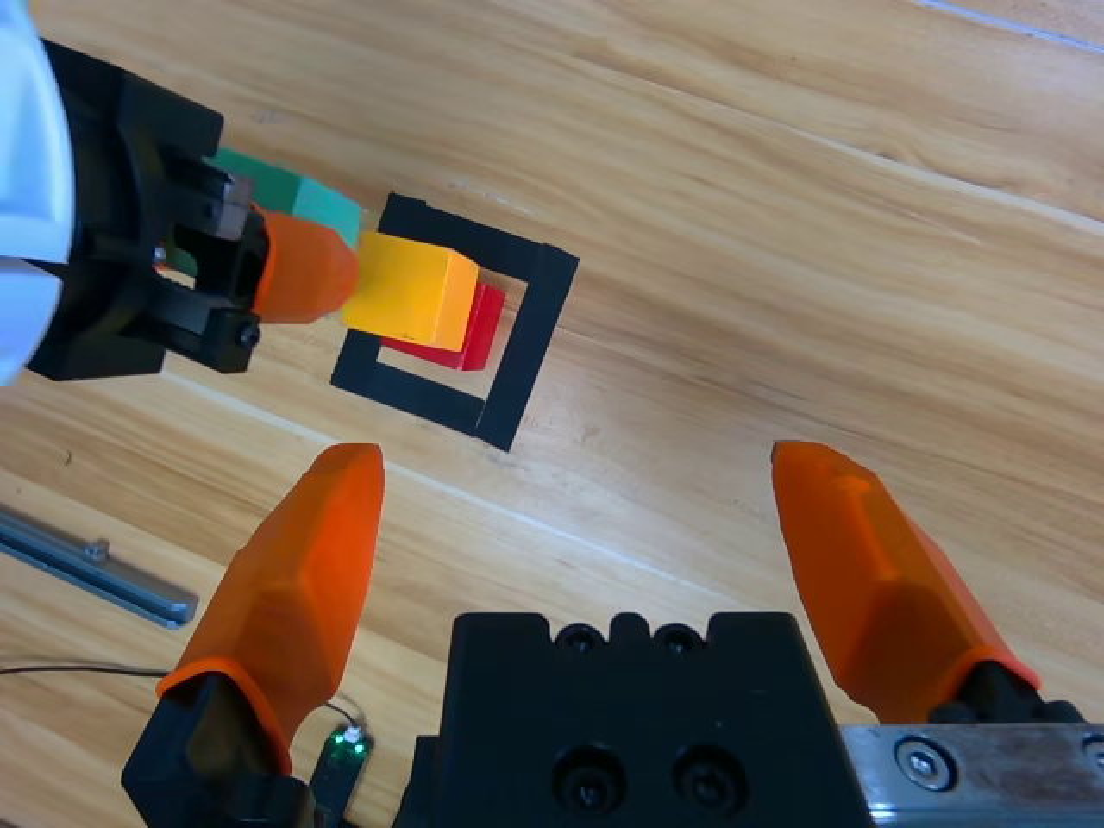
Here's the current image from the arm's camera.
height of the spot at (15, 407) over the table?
0.0 inches
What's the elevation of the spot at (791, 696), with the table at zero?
10.3 inches
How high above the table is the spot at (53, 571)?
0.6 inches
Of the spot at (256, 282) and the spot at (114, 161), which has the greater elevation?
The spot at (114, 161)
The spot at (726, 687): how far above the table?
10.2 inches
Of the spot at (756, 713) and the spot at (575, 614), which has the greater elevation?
The spot at (756, 713)
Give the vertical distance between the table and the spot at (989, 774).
10.3 inches
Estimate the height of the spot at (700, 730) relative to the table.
10.4 inches
